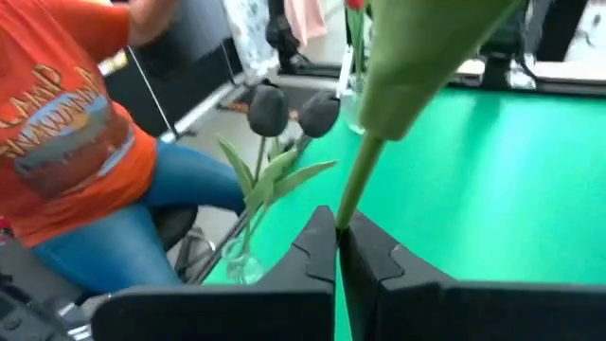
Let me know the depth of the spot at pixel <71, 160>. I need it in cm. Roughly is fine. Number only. 62
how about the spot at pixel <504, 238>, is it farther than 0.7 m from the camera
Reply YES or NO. NO.
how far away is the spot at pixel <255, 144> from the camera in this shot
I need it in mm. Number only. 2189
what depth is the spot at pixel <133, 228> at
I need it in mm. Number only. 750
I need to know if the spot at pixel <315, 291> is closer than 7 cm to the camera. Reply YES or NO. YES.
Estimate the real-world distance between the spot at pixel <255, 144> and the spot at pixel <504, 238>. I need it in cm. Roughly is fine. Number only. 187
